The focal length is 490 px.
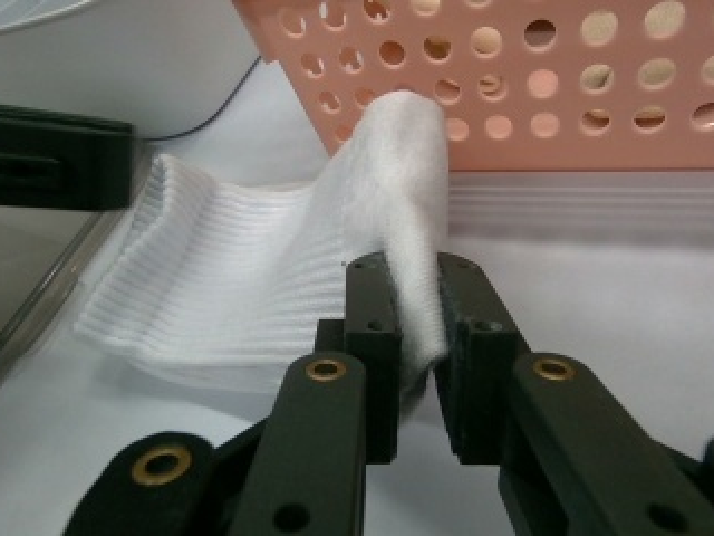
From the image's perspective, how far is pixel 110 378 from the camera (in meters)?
0.18

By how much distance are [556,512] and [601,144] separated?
5.05 inches

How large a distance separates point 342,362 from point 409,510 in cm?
6.7

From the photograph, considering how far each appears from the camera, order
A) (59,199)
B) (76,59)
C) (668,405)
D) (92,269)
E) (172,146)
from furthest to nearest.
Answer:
(172,146)
(76,59)
(92,269)
(59,199)
(668,405)

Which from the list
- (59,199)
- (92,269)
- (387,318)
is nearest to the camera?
(387,318)

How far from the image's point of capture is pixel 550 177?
0.17 metres

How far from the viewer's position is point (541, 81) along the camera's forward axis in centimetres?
14.5

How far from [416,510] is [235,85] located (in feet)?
0.84

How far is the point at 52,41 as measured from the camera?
24.0cm

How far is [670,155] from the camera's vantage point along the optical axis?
0.15m

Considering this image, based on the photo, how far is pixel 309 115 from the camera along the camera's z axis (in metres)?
0.19

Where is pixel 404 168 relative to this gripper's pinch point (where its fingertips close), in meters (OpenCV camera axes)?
(-0.001, -0.032, 0.002)

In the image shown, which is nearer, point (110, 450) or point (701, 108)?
point (701, 108)

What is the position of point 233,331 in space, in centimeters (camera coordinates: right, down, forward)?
(-3.9, 2.0, 15.3)

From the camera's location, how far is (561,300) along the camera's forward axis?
14.1 centimetres

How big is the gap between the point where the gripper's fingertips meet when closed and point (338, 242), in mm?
25

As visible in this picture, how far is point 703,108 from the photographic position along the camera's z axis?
5.49 inches

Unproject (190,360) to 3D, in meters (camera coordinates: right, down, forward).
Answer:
(-0.054, 0.030, 0.158)

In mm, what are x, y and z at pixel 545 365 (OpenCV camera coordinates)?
(29, 15, 73)

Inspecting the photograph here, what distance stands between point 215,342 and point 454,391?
0.324ft

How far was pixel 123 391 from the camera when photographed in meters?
0.17

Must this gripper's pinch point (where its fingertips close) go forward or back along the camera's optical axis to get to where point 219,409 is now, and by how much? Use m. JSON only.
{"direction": "forward", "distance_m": 0.041}

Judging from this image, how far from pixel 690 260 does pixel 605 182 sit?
0.04 m

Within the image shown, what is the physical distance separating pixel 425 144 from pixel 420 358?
5.9 centimetres

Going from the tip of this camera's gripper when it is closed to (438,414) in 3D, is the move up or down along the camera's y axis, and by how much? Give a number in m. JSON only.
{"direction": "down", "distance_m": 0.031}

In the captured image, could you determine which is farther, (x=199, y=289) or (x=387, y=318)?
(x=199, y=289)

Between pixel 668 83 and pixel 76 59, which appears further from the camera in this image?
pixel 76 59
